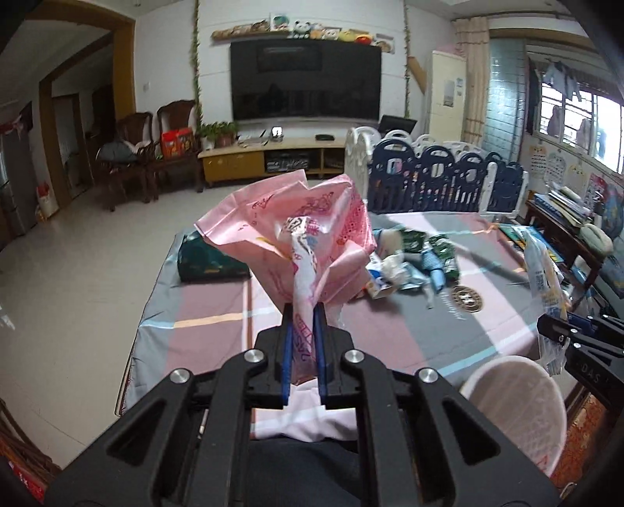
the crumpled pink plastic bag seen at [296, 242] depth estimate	112 millimeters.
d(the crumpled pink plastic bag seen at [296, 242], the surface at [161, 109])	3023 millimeters.
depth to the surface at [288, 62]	1968 millimeters.
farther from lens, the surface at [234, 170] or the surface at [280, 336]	The surface at [234, 170].
